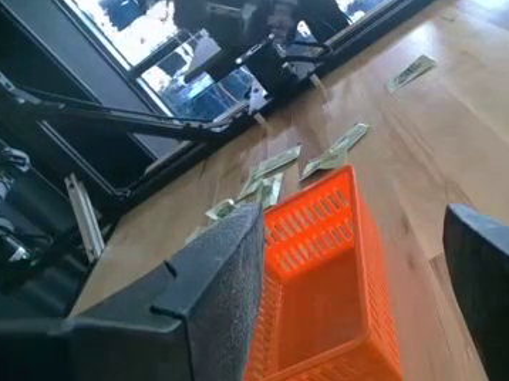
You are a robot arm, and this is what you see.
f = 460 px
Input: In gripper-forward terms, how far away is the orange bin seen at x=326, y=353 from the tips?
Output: 2.7 inches
